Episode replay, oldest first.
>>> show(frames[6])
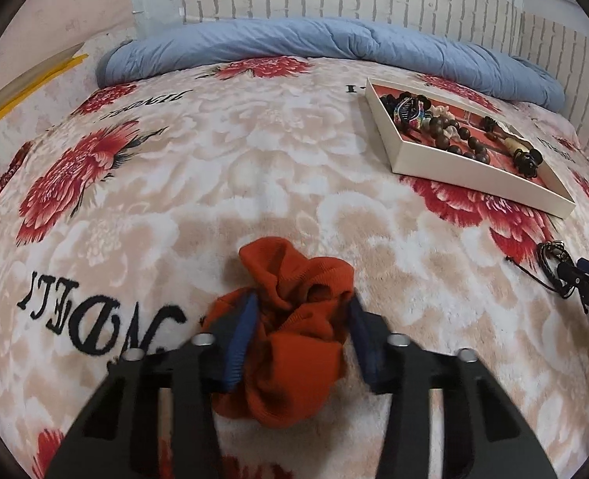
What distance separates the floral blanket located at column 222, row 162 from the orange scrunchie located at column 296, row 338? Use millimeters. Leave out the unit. 185
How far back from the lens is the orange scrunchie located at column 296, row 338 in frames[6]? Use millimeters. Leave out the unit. 78
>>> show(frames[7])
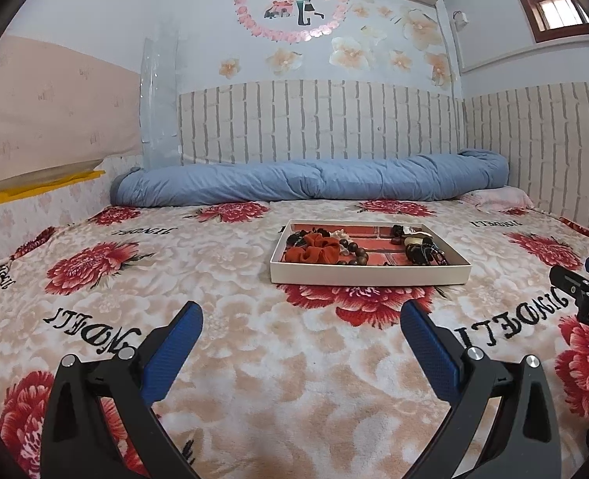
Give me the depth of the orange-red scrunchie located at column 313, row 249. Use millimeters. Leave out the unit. 380
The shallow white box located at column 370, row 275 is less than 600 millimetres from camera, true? Yes.
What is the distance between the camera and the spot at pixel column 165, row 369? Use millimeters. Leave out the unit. 72
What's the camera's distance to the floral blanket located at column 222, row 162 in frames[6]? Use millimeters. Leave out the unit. 213
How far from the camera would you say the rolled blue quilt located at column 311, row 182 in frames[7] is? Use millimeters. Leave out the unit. 925
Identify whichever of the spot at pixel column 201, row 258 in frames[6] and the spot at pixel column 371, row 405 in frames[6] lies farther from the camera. spot at pixel column 201, row 258 in frames[6]
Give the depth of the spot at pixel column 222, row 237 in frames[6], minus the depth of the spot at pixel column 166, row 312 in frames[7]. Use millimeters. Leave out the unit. -122
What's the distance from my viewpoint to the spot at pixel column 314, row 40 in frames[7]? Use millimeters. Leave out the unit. 1057
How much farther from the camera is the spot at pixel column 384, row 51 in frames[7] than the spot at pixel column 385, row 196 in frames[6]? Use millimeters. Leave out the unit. 876
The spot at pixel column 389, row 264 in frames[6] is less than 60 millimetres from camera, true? No.
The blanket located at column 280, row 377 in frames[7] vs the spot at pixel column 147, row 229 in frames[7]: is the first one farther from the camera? No.
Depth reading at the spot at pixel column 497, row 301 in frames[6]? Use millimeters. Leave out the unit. 126
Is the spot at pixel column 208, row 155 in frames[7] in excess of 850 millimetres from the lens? Yes.
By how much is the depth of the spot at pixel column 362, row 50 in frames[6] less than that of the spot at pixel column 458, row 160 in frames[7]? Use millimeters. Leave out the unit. 352
